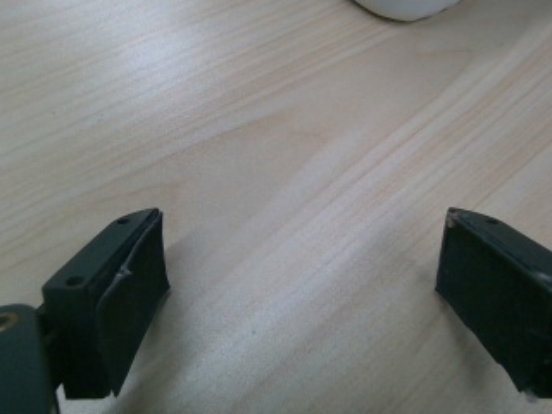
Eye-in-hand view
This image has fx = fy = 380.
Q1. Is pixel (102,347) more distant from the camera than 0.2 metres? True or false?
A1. False

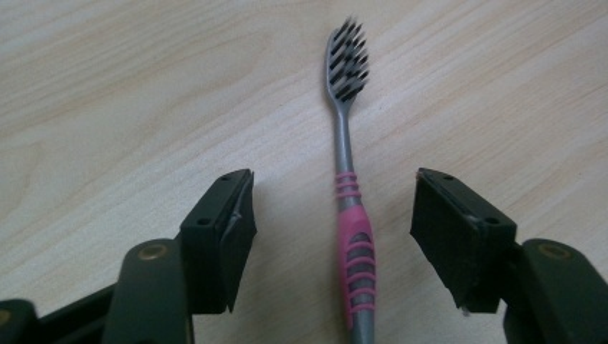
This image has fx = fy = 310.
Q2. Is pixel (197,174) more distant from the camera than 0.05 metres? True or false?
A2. True

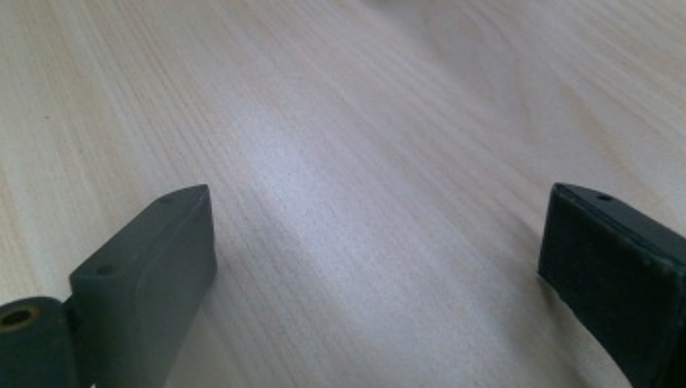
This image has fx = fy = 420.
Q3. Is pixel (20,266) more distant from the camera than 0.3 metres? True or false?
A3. False

